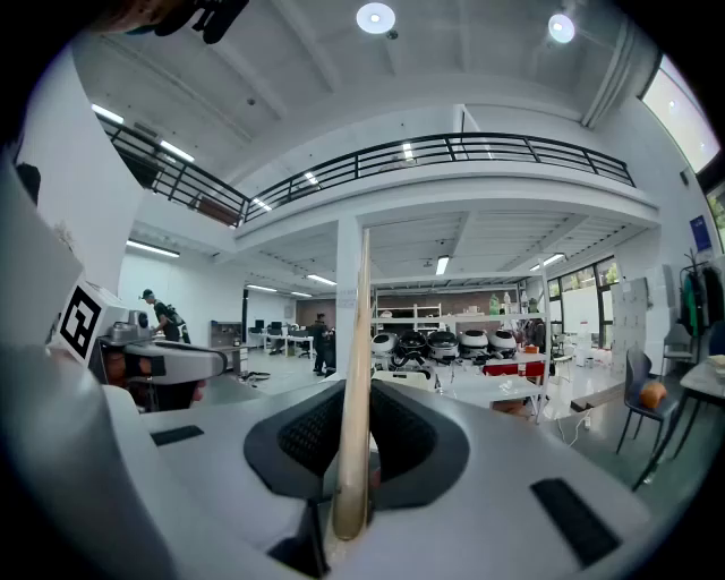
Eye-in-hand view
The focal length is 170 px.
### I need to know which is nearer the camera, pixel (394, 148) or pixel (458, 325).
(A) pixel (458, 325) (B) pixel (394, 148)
B

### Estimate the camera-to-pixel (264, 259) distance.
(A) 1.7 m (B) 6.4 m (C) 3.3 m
C

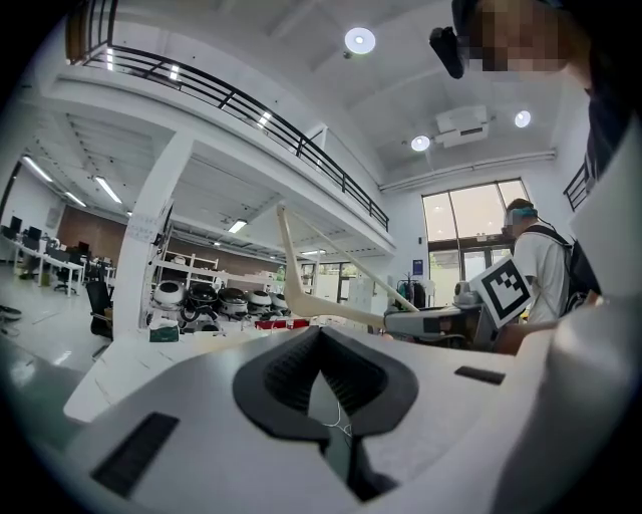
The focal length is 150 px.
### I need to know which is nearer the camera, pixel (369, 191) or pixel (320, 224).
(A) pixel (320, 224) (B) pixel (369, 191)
A

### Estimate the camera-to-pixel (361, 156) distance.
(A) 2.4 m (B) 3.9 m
B

